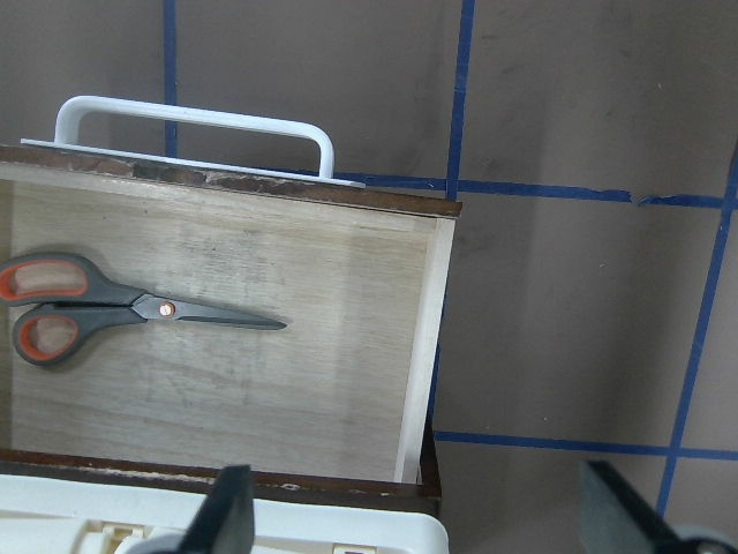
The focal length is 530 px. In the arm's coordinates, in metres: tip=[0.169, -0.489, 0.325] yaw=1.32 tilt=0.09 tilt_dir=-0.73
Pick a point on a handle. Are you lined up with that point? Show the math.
Handle: pixel (52, 276)
Spot straight below the gripper: (403, 311)
Error right in the picture ≈ -0.230 m
Error up in the picture ≈ 0.028 m
Picture right, in the arm's axes = (cos(yaw), sin(yaw)) = (cos(1.32), sin(1.32)) = (0.248, 0.969)
Picture up, in the arm's axes = (-sin(yaw), cos(yaw)) = (-0.969, 0.248)
Move = error right * picture right + error up * picture up = -0.230 * (0.248, 0.969) + 0.028 * (-0.969, 0.248) = (-0.084, -0.216) m
Target = tip + move = (0.169, -0.489) + (-0.084, -0.216) = (0.085, -0.705) m
Distance to move = sqrt((-0.084)^2 + (-0.216)^2) = 0.232 m
Lined up (within 0.02 m)? 0.232 >= 0.02, so no
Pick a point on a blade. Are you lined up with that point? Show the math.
Blade: pixel (150, 306)
Spot straight below the gripper: (403, 311)
Error right in the picture ≈ -0.167 m
Error up in the picture ≈ 0.007 m
Picture right, in the arm's axes = (cos(yaw), sin(yaw)) = (cos(1.32), sin(1.32)) = (0.248, 0.969)
Picture up, in the arm's axes = (-sin(yaw), cos(yaw)) = (-0.969, 0.248)
Move = error right * picture right + error up * picture up = -0.167 * (0.248, 0.969) + 0.007 * (-0.969, 0.248) = (-0.048, -0.160) m
Target = tip + move = (0.169, -0.489) + (-0.048, -0.160) = (0.121, -0.649) m
Distance to move = sqrt((-0.048)^2 + (-0.160)^2) = 0.167 m
Lined up (within 0.02 m)? 0.167 >= 0.02, so no
